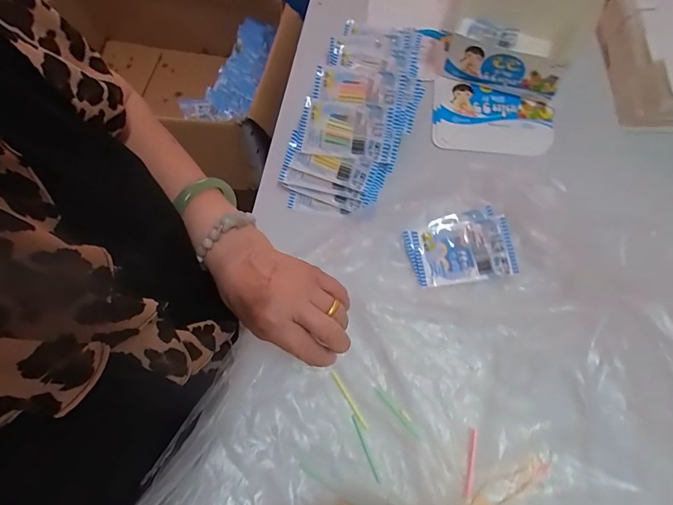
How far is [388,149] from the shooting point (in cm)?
44.4

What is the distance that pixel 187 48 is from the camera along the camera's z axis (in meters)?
0.895

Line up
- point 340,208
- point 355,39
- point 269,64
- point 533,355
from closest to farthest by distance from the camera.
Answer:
point 533,355 → point 340,208 → point 355,39 → point 269,64

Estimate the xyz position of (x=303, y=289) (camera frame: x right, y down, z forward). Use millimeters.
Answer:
(-27, 31, 323)

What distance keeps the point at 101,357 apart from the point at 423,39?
554mm

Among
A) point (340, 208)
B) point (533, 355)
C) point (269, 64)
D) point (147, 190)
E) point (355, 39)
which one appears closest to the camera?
point (147, 190)

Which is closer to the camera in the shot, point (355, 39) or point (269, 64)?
point (355, 39)

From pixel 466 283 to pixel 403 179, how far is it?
0.140 meters

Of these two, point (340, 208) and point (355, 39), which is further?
point (355, 39)

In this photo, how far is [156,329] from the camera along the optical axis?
10.47 inches

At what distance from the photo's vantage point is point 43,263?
0.641 ft

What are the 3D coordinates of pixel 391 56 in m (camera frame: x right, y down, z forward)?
(0.070, -0.248, 0.502)

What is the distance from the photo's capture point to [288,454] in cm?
37.6

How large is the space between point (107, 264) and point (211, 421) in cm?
18.1

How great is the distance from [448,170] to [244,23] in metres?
0.556

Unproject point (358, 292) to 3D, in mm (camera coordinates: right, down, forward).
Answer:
(24, 42, 411)

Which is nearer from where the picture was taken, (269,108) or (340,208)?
(340,208)

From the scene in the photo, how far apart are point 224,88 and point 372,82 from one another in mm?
392

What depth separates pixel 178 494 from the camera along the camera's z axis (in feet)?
1.140

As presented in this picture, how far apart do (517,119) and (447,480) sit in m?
0.423

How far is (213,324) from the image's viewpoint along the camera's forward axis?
337 mm

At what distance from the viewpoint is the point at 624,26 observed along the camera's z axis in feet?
1.696

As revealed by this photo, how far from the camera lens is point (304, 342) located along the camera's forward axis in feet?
1.047
